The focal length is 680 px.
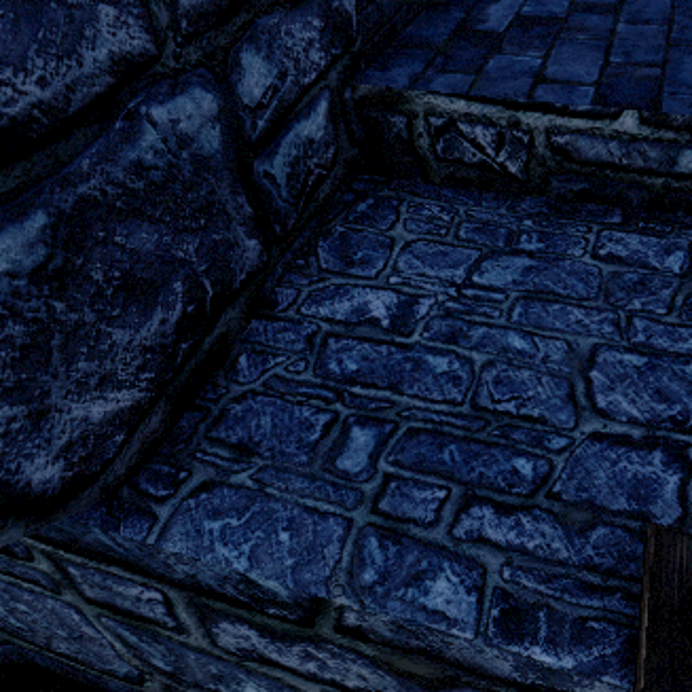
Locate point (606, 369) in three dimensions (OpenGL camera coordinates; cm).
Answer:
(88, -7, -220)

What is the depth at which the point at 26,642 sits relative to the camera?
3.53 m

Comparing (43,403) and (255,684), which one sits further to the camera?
(255,684)

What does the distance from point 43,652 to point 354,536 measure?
228cm

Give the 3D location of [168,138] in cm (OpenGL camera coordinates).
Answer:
(-49, 60, -194)

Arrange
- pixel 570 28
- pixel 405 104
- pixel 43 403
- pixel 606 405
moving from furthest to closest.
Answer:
pixel 570 28 > pixel 405 104 > pixel 606 405 > pixel 43 403

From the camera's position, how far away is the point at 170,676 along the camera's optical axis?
9.87 ft

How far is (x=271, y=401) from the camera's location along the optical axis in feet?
7.67

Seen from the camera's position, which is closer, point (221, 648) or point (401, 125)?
point (221, 648)

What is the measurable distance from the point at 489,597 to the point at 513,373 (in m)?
0.75

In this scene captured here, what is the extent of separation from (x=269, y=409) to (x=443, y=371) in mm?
584

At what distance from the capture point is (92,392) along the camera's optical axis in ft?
6.30

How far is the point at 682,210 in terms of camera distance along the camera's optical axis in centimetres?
267

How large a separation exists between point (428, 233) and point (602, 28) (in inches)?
59.4

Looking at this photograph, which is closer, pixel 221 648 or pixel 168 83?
pixel 168 83

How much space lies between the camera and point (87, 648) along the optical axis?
3187mm

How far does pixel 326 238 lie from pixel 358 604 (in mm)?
1560

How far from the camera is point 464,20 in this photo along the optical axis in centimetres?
342

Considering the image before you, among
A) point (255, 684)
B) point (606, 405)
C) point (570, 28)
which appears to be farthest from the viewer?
point (570, 28)

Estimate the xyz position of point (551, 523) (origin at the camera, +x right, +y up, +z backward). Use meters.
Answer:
(0.57, -0.48, -1.88)

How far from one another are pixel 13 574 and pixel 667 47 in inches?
138

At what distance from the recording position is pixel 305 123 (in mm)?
2626

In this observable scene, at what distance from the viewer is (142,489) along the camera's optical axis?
218 centimetres
